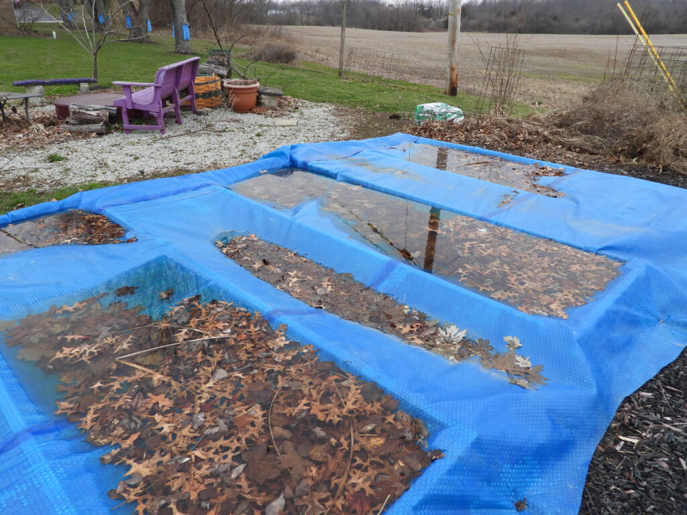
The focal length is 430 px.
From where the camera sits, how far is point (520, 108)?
11188 millimetres

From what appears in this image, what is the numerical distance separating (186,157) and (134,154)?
29.6 inches

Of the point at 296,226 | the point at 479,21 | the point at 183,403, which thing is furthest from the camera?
the point at 479,21

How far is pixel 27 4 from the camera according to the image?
75.7ft

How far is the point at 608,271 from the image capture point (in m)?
3.46

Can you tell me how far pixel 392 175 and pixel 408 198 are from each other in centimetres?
63

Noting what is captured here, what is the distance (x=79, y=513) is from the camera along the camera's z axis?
160 centimetres

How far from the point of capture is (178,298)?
116 inches

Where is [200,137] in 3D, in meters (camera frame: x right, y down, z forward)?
(-2.44, -2.04, 7.31)

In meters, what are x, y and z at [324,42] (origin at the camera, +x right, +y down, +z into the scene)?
(-1.22, -13.74, 27.42)

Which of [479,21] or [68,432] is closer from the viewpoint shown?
[68,432]

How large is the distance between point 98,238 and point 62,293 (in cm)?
88

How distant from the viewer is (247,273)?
10.6 feet

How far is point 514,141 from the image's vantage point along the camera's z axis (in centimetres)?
715

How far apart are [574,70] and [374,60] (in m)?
9.64

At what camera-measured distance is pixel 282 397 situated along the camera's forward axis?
85.7 inches

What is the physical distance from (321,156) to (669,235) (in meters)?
3.95

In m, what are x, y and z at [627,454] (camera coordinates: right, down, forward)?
(1.41, 0.98, 2.13)

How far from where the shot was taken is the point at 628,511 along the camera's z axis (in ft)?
6.17

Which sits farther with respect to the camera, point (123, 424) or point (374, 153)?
point (374, 153)

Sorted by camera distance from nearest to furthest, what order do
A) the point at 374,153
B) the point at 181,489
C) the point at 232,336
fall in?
the point at 181,489 < the point at 232,336 < the point at 374,153

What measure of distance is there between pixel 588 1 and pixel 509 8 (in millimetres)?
9851
